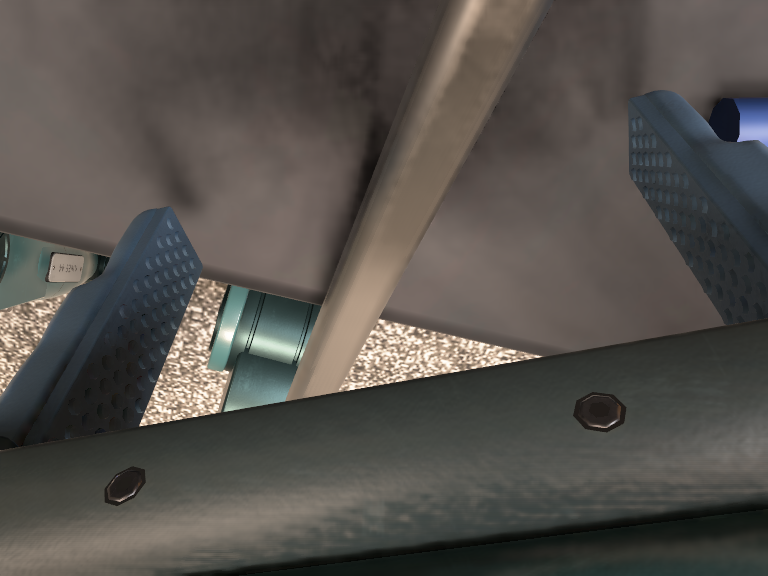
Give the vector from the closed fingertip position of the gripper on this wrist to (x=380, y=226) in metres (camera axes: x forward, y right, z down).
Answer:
(-0.012, -0.004, 0.010)

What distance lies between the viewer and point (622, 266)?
0.624ft

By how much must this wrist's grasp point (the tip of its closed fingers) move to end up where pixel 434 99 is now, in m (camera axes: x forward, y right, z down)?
(-0.041, 0.006, -0.010)

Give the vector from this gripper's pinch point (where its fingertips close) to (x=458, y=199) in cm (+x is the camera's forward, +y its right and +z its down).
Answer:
(2.4, 1.9, -0.1)

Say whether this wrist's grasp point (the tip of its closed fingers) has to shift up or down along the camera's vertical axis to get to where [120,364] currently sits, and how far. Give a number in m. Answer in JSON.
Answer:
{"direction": "down", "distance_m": 0.039}

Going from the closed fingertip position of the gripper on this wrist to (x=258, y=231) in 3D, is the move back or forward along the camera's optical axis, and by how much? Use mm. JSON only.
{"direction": "forward", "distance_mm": 32}

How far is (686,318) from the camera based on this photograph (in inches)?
8.03

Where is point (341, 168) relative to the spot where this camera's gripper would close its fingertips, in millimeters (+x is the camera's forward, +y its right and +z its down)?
(18, -14, -9)

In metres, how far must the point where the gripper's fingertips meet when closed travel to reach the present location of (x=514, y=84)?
0.041

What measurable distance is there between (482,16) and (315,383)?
14.1 centimetres

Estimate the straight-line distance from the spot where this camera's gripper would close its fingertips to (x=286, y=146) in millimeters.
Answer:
35

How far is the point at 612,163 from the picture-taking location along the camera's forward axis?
0.168 metres

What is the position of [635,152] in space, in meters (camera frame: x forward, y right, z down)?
(0.138, 0.057, -0.031)

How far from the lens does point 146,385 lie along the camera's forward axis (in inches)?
4.99

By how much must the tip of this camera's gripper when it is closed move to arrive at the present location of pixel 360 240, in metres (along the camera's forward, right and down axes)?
(-0.005, -0.008, 0.013)

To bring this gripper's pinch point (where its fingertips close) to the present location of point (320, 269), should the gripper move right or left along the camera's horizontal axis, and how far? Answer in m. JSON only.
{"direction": "left", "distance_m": 0.023}

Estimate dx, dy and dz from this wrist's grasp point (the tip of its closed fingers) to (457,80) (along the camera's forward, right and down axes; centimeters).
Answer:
(-4.5, 1.0, -1.2)

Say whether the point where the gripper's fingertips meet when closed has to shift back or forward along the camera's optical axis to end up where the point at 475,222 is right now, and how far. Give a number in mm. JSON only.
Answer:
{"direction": "forward", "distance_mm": 29}

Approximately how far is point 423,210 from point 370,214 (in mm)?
13
